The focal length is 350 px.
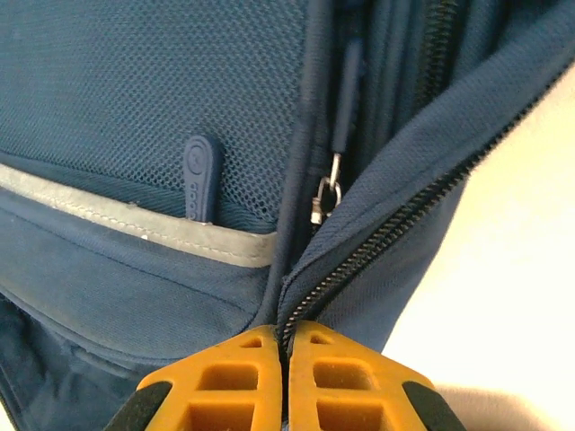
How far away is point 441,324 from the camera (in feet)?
0.517

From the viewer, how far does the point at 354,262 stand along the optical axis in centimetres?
8.4

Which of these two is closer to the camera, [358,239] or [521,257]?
[358,239]

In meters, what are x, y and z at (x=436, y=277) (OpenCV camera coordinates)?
(0.066, 0.028, 0.153)

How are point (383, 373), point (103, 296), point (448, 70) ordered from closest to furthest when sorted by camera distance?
point (383, 373) < point (448, 70) < point (103, 296)

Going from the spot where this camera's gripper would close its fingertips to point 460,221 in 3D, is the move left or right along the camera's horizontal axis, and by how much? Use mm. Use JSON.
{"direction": "right", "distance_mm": 70}

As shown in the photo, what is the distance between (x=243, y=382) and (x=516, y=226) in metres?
0.118

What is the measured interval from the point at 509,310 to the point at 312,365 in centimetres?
11.3

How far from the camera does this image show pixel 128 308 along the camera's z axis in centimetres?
14.3

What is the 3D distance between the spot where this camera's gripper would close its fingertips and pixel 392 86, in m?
0.082

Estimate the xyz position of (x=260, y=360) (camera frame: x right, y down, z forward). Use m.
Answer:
(-0.005, 0.030, 0.071)

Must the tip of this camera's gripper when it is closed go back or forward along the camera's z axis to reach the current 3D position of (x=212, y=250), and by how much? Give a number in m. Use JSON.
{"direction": "forward", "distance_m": 0.025}

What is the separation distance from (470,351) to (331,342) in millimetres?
109

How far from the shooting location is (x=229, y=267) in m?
0.118

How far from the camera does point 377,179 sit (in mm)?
82

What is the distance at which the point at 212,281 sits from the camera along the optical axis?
12.3cm

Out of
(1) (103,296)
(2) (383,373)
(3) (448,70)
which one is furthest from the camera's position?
(1) (103,296)

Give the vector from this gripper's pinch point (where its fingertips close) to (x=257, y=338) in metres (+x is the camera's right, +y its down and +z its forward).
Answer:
(-0.007, -0.005, -0.013)

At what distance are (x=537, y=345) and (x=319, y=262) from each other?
0.116m

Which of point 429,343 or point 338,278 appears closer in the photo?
point 338,278

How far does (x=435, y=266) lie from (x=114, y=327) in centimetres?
13.8

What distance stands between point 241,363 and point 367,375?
0.025 metres

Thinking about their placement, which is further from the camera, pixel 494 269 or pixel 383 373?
pixel 494 269

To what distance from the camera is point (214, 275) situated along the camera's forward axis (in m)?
0.122

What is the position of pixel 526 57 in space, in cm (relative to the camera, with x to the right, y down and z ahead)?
(5.4, -3.5, 7.8)

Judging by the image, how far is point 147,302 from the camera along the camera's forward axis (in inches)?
5.47

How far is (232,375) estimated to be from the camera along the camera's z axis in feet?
0.237
